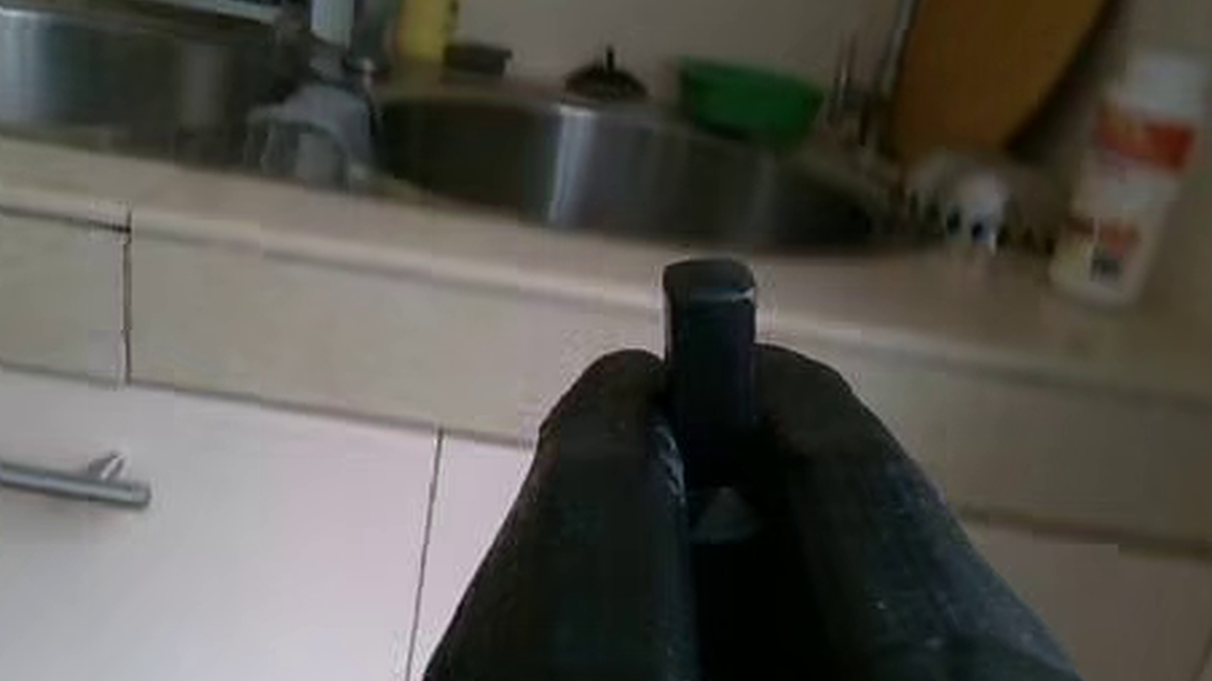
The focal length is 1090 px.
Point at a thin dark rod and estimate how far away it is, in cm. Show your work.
Location: (709, 331)
Opposite edges: (709, 258), (709, 478)
Span in the image = 478 − 258 = 220 px
Actual span ≈ 1.7 cm
Depth = focal length × actual span ÷ span in the image = 1090 × 1.7 ÷ 220 = 8.4 cm
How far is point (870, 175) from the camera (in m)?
0.83
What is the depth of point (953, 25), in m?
0.87
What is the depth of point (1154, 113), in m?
0.56
